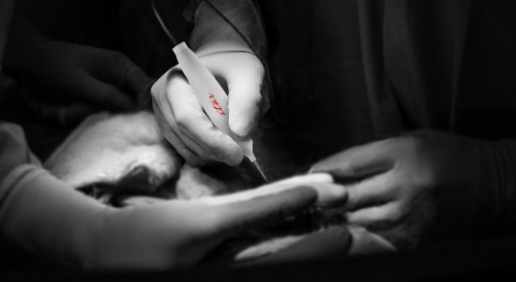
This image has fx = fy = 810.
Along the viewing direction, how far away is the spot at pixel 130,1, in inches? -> Roughly 29.7 inches.
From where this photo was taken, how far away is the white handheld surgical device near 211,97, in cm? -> Roughly 77.4 centimetres.
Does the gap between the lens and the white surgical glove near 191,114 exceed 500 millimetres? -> Yep.
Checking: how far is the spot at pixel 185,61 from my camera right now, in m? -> Roughly 0.756 metres.
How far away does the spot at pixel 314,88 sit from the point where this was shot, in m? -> Roughly 0.819 metres.
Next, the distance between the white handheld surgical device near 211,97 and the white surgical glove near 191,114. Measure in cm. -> Roughly 2.6 centimetres.
